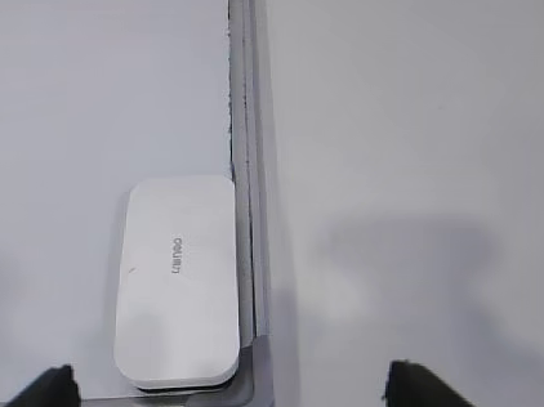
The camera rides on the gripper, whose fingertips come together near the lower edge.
For the fingertips to be even with the blackboard seen at (13, 139), the arm must advance 34.7 cm.
The forward offset of the eraser seen at (178, 280) from the gripper's fingertips along the gripper's axis is 19.1 cm.
In the left-right direction, the eraser seen at (178, 280) is displaced from the claw by 2.2 cm to the left.
